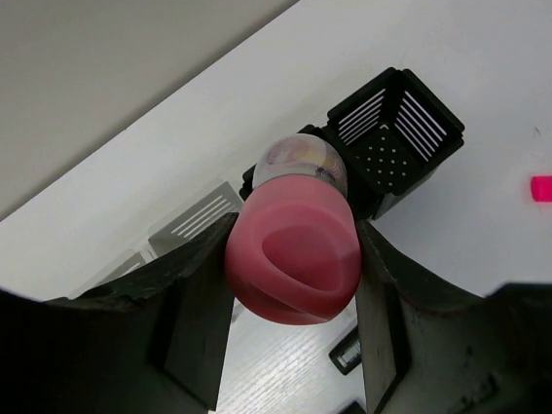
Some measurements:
### Width of the pink-capped stubby cylinder please. Measure in meters. Digits only.
0.038

### For my depth test, please say which of the black holder and the pink-capped stubby cylinder is the farther object.
black holder

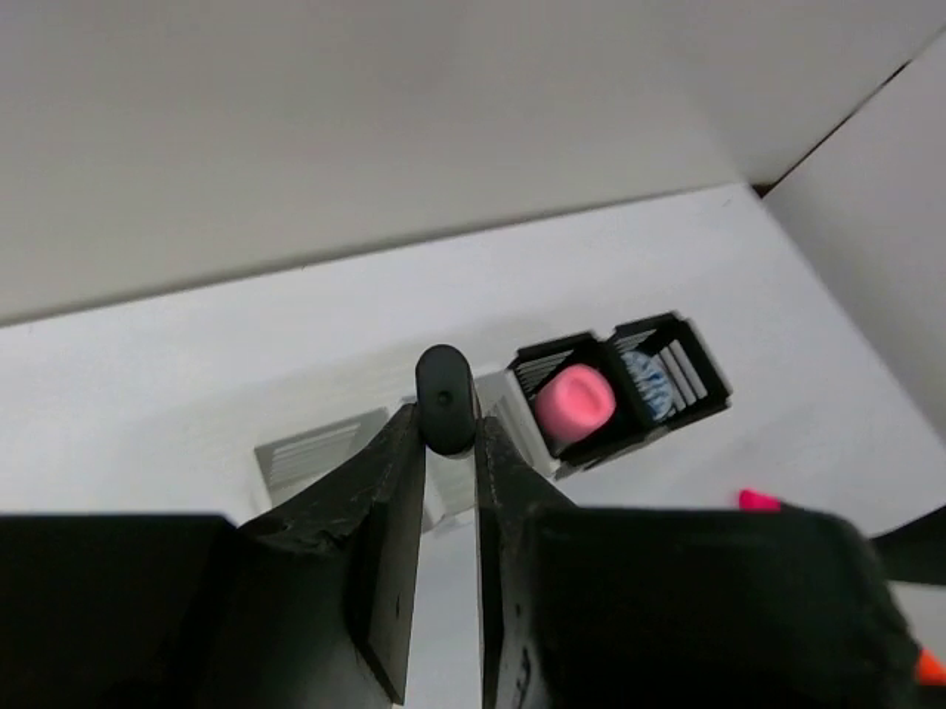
### Width of the pink-capped cylinder please. Measure in meters. Digits only.
0.050

### For my depth test, please say which of the black highlighter and the pink-capped cylinder is the farther object.
pink-capped cylinder

